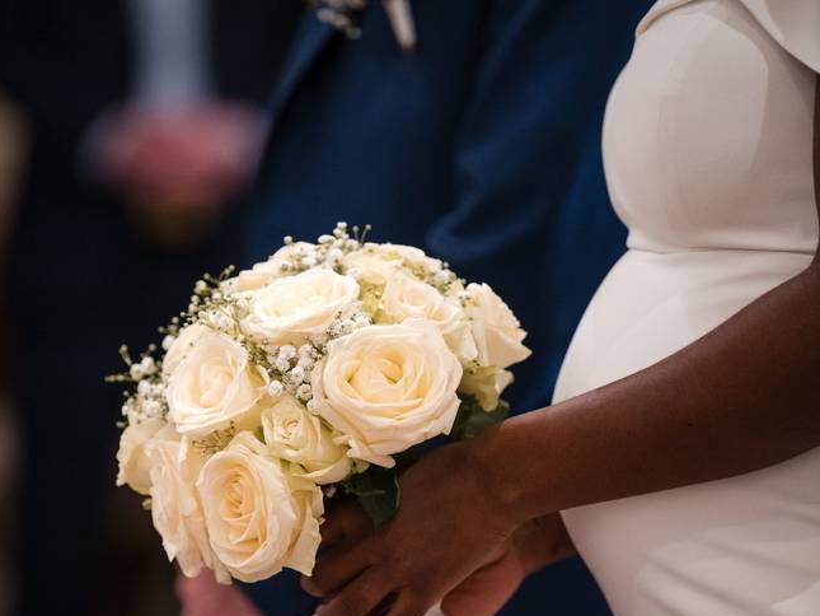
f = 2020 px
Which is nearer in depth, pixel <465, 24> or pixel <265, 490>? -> Pixel <265, 490>
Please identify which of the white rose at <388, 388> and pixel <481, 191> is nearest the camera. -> The white rose at <388, 388>
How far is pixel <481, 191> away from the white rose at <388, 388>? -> Approx. 1.2 feet
